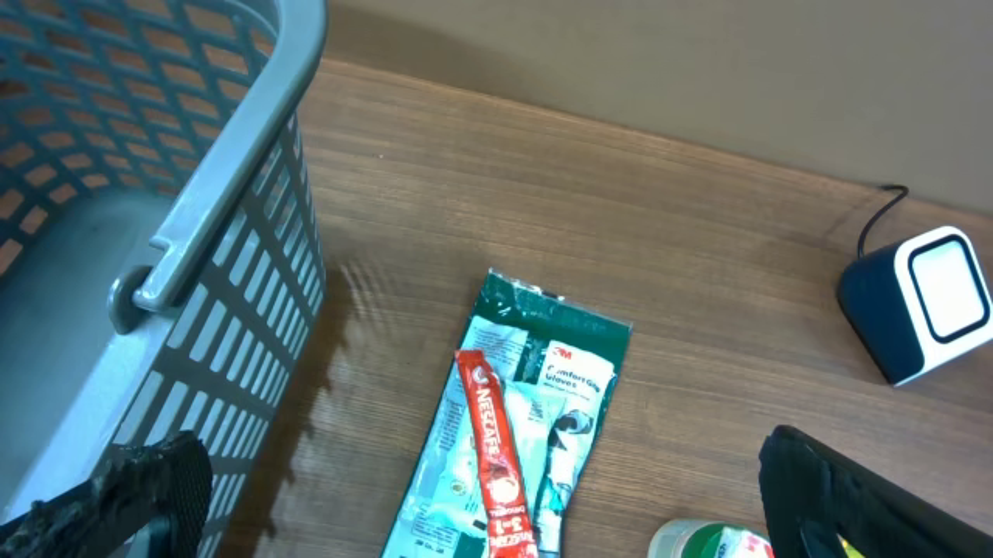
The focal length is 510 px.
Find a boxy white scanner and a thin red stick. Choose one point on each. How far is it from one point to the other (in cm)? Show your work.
Boxy white scanner: at (919, 303), depth ≈ 41.9 cm
Thin red stick: at (497, 464), depth ≈ 36.0 cm
Gap across the image ≈ 37.3 cm
Depth gap = 41.9 − 36.0 = 5.9 cm
Total distance = √(gap across the image² + depth gap²) = √(37.3² + 5.9²) = 37.8 cm
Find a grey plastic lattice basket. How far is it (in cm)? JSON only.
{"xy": [140, 185], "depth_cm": 44.8}
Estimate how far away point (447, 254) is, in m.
0.471
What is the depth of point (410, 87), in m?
0.544
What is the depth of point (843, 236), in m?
0.528
